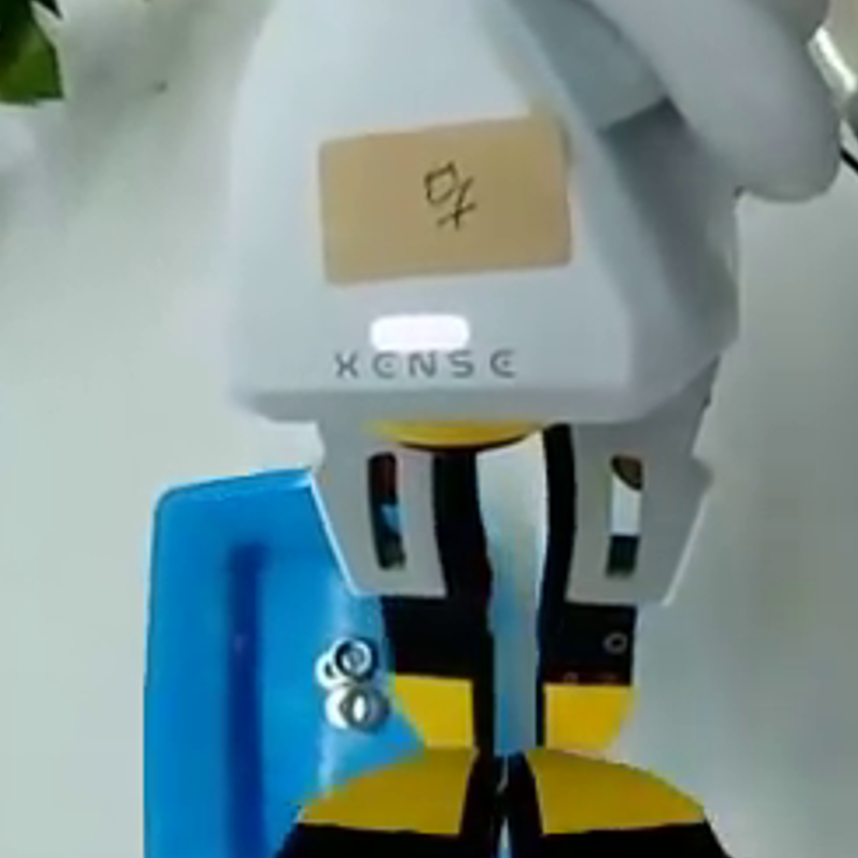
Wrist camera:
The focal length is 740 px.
Which sits closer to the camera, the tan label or the blue container, in this frame? Reply in plain English. -> Checking the tan label against the blue container, the one with less depth is the tan label.
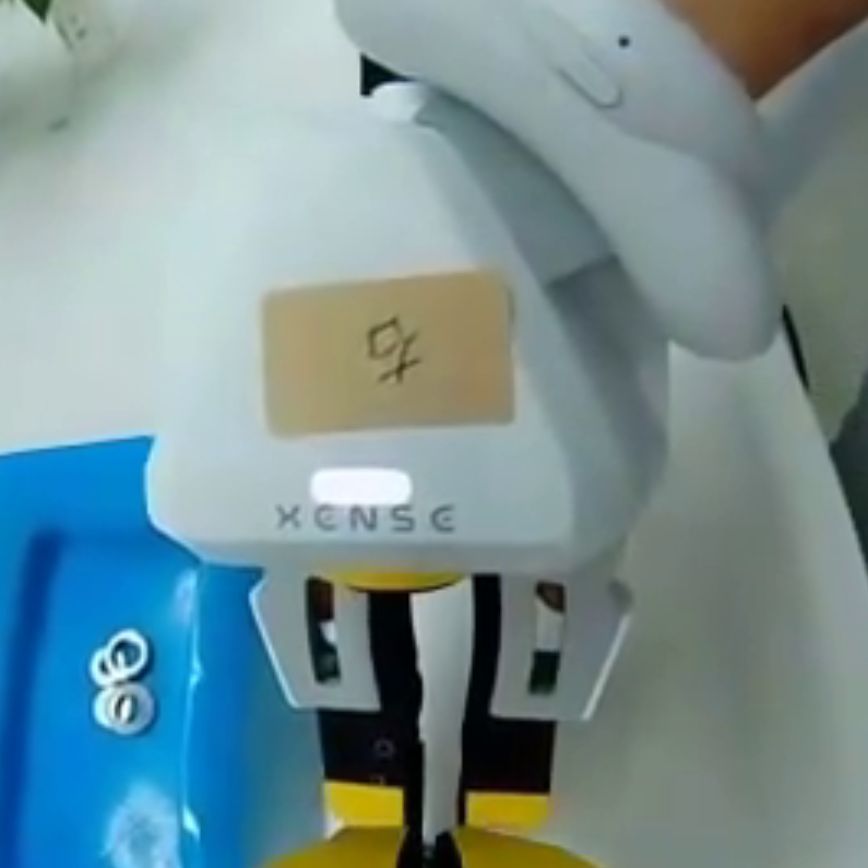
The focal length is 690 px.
Which sits closer to the camera, the blue container or the tan label at <378, 352>, in this frame? Reply in plain English. -> Checking the blue container against the tan label at <378, 352>, the one with less depth is the tan label.
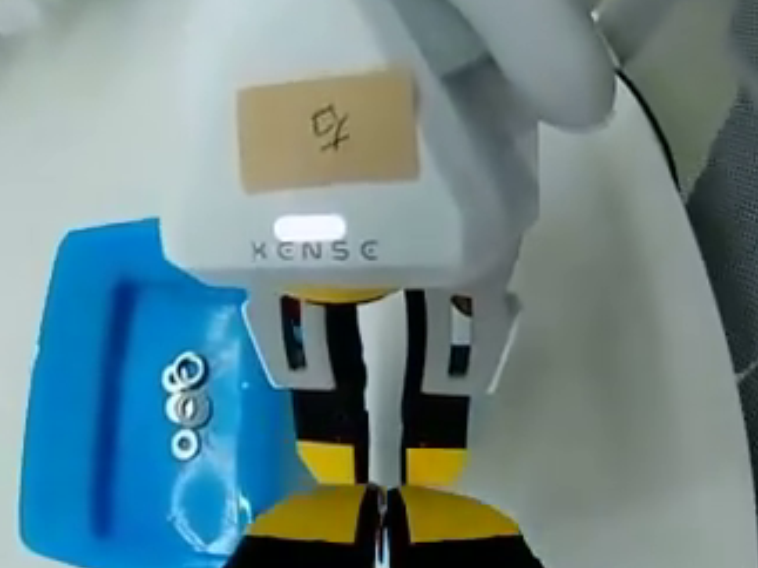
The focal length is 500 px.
Which sits closer to the camera, the tan label or the blue container, in this frame? Reply in plain English. -> Checking the tan label against the blue container, the one with less depth is the tan label.
